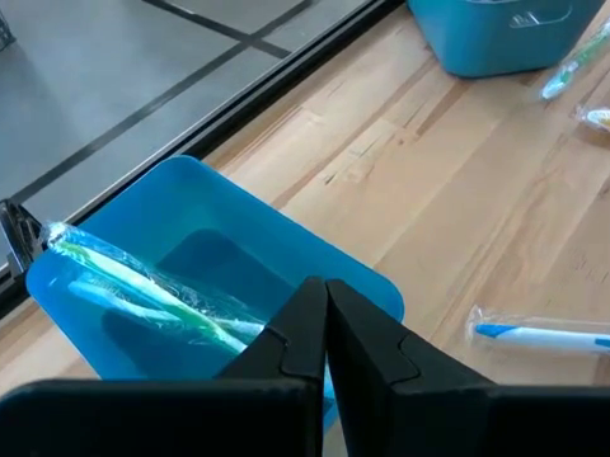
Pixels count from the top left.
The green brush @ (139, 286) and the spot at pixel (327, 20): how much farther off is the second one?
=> 201.0 cm.
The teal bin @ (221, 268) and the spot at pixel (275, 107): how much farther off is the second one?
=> 10.7 cm.
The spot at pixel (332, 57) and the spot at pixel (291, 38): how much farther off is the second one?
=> 172.2 cm.
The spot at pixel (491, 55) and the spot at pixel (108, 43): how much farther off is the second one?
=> 195.5 cm.
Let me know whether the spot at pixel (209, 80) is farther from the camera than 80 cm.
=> Yes.
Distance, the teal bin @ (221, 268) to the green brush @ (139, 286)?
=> 7.7 cm.
